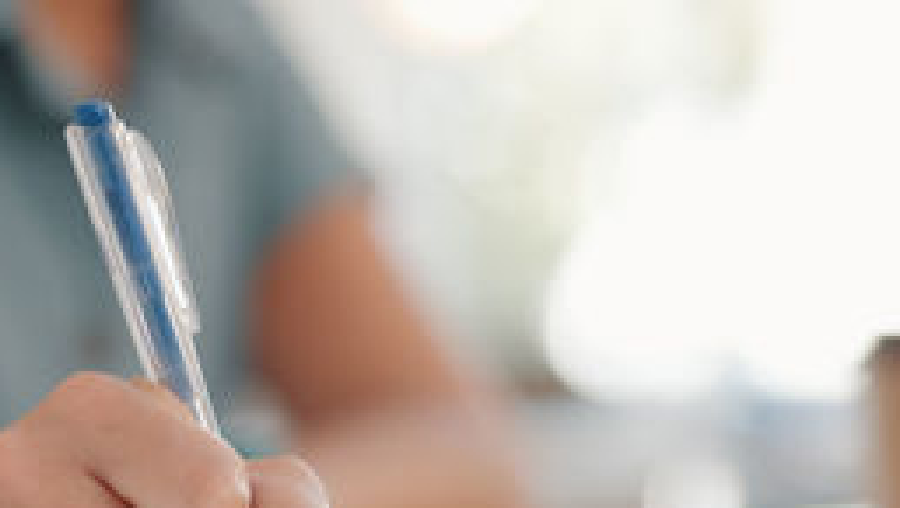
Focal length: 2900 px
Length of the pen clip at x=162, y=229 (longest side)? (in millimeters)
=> close to 44 millimeters
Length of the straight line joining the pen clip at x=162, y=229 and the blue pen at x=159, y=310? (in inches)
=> Around 0.7 inches.
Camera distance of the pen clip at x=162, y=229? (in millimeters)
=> The depth is 609 millimeters.
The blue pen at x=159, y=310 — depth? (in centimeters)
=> The blue pen at x=159, y=310 sits about 60.8 centimeters away.
